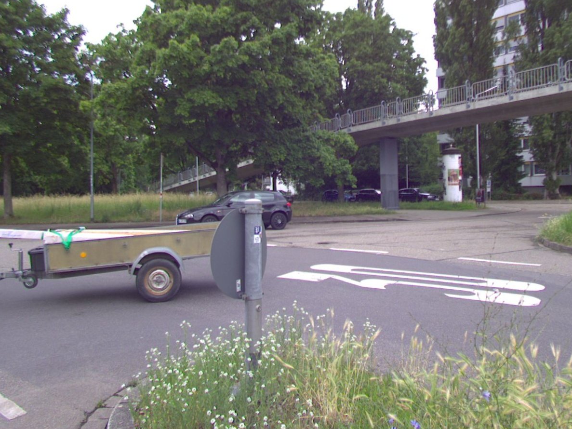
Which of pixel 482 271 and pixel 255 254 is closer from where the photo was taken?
pixel 255 254

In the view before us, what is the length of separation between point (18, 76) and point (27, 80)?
5795 mm

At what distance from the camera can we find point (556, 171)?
4238cm

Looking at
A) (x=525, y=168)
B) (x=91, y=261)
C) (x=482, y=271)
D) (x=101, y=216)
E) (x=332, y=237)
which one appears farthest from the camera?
(x=525, y=168)

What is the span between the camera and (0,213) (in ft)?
89.4

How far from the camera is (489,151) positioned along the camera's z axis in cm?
4529

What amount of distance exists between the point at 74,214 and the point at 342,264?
2146 cm

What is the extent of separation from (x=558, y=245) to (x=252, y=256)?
8.52 meters

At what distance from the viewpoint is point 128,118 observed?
22.1m

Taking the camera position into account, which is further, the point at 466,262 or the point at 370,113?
the point at 370,113

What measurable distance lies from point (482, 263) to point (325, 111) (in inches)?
1342

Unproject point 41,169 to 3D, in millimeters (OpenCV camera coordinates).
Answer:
(-11974, -2158, 24167)

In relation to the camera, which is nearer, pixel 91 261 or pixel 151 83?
pixel 91 261

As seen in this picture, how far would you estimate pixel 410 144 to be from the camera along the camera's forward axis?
127ft

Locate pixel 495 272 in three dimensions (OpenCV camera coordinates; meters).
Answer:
(3.52, 0.94, 7.97)

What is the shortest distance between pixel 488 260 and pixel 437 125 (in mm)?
17868

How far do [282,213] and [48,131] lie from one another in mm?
13306

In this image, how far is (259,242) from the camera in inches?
270

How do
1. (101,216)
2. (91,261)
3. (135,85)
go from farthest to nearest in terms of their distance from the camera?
1. (101,216)
2. (135,85)
3. (91,261)

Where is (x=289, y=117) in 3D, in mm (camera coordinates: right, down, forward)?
(234, -5012, 25295)

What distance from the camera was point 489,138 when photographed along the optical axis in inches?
1764

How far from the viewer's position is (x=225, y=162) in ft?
82.6

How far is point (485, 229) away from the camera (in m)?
16.7
